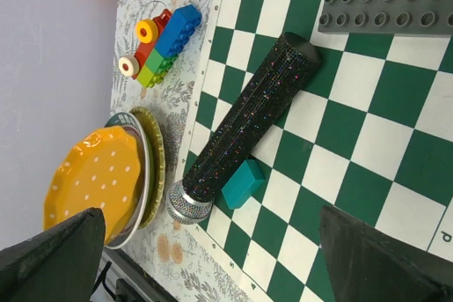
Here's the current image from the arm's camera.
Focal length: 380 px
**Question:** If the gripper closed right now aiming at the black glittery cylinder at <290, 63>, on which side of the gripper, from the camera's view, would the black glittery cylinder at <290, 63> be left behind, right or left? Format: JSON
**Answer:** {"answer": "right"}

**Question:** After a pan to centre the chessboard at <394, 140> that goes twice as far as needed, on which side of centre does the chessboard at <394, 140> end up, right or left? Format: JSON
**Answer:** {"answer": "left"}

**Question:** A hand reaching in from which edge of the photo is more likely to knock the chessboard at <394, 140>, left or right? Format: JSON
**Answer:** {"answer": "right"}

